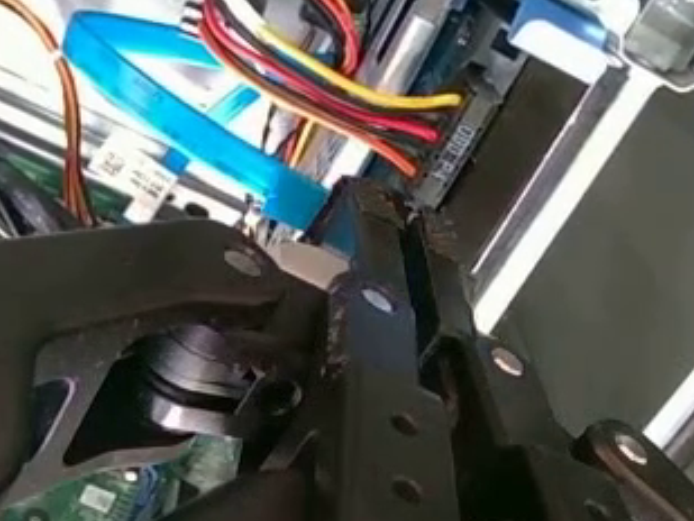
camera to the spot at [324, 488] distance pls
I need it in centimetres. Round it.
8

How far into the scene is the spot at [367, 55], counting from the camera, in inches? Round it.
8

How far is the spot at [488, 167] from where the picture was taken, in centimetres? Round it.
17

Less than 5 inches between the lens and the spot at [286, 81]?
No.

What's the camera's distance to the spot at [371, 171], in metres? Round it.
0.18

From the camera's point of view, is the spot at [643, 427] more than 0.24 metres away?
No.

